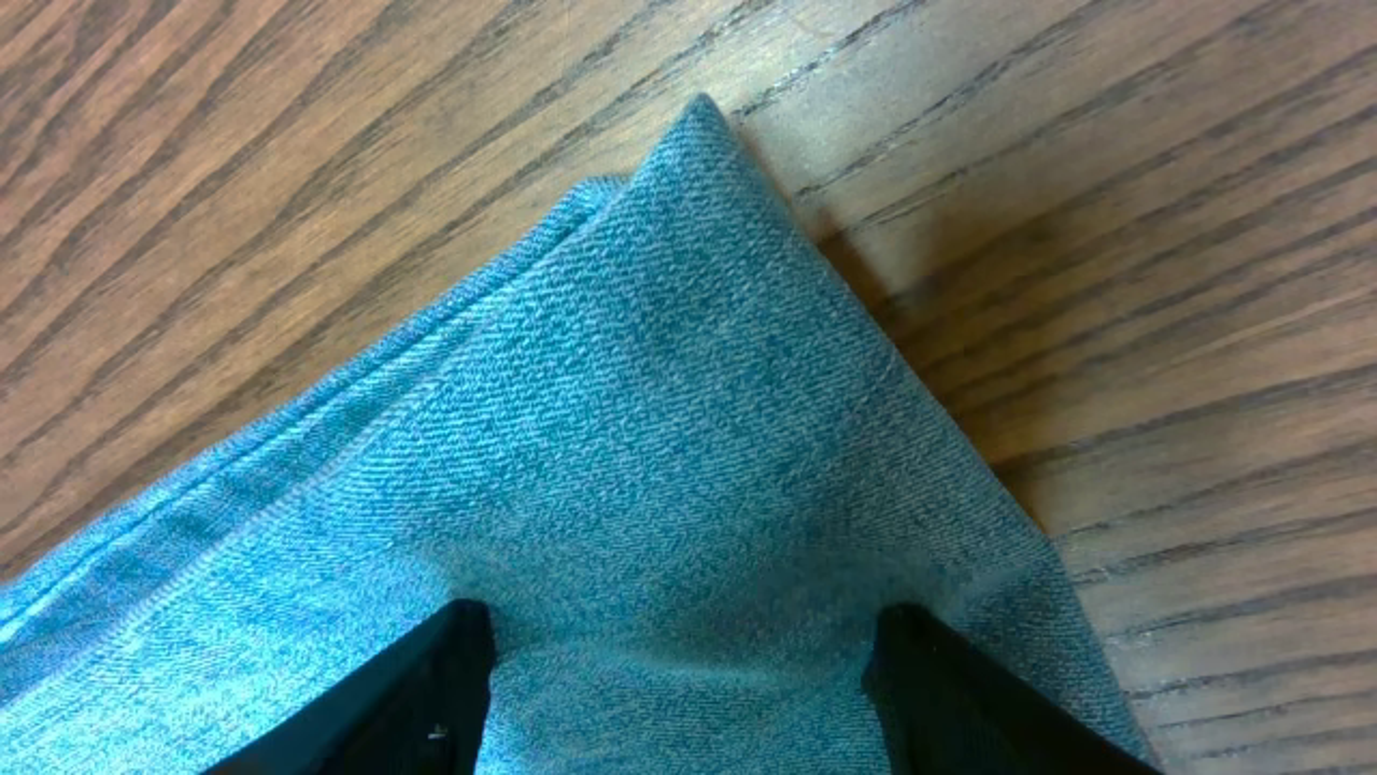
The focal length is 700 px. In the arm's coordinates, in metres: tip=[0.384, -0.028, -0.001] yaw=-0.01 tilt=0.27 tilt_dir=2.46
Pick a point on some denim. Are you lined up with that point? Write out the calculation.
Denim: pixel (637, 451)
Going straight down, the gripper lands at: (689, 616)
Gap right in the image ~ -0.007 m
Gap up in the image ~ 0.025 m
Image right, in the arm's axes = (cos(yaw), sin(yaw)) = (cos(-0.01), sin(-0.01)) = (1.000, -0.010)
Image up, in the arm's axes = (-sin(yaw), cos(yaw)) = (0.010, 1.000)
Move = gap right * image right + gap up * image up = -0.007 * (1.000, -0.010) + 0.025 * (0.010, 1.000) = (-0.007, 0.025) m
Target = tip + move = (0.384, -0.028) + (-0.007, 0.025) = (0.377, -0.003) m
Distance to move = sqrt((-0.007)**2 + 0.025**2) = 0.026 m
Lined up (within 0.02 m)? 0.026 >= 0.02, so no
